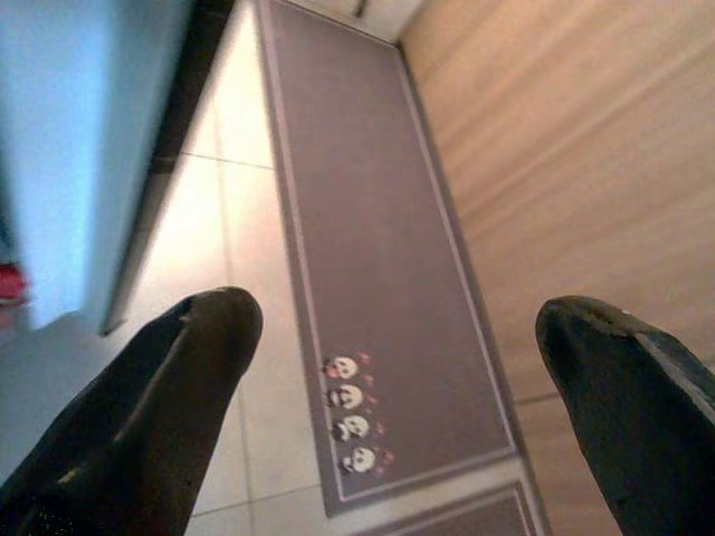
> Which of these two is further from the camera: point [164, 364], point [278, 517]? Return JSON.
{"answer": "point [278, 517]"}
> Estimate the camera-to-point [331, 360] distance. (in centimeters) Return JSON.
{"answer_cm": 81.5}
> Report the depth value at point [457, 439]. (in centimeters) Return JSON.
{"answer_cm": 88.1}
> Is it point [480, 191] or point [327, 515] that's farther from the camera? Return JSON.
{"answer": "point [480, 191]"}
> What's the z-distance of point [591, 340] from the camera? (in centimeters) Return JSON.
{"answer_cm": 8.1}
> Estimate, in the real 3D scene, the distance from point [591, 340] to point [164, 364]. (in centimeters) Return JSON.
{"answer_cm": 7.2}
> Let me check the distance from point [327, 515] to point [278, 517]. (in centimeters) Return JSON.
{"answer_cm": 8.1}
